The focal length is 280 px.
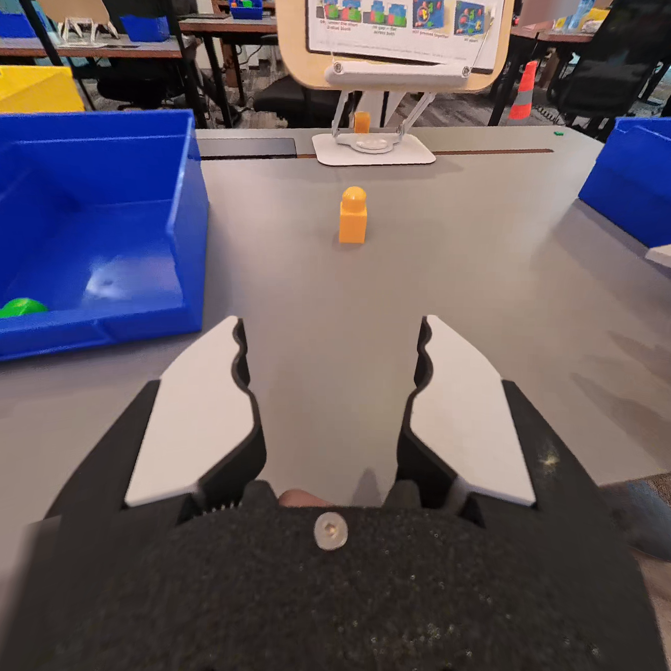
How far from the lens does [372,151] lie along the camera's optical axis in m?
0.536

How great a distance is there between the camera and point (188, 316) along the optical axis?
21.8 cm

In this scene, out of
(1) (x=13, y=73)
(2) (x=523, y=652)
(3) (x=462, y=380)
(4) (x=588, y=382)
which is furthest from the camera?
(1) (x=13, y=73)

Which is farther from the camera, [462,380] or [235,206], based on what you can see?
[235,206]

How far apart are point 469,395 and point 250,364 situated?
190mm

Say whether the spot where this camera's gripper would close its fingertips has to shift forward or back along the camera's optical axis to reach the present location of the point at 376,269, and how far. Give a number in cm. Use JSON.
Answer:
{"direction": "forward", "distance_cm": 18.0}

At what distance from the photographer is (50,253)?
0.318 metres

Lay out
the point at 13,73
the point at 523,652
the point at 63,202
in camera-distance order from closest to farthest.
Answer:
the point at 523,652 < the point at 63,202 < the point at 13,73

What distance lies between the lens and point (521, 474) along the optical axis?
62 millimetres

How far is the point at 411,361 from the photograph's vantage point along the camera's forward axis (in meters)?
0.243

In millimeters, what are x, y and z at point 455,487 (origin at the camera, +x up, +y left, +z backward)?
(-33, -26, -61)

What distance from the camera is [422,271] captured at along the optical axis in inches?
12.72

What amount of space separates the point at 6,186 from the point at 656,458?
640 millimetres

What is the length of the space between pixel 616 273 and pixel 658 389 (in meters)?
0.167

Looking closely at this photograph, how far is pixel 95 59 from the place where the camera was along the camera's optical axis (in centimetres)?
197.4

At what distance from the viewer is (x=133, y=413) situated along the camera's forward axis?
0.249 ft

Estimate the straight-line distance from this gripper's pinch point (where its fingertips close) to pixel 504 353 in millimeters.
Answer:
189

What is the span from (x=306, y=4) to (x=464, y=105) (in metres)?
4.599

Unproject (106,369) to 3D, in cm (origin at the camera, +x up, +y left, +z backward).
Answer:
(-2.8, 18.6, -22.8)

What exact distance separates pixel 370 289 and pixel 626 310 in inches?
10.44

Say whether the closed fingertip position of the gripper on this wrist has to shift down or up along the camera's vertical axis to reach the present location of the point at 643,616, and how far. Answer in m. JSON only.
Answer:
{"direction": "down", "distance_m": 0.052}

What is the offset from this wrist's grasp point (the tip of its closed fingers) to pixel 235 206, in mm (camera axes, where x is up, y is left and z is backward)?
(176, 142, -260)

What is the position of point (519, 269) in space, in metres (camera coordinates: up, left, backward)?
(0.077, -0.215, -0.330)

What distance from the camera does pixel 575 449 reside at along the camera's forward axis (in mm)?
200

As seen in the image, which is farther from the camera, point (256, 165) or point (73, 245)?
point (256, 165)

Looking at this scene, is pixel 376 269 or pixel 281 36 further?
pixel 281 36

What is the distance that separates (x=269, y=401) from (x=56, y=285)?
262 mm
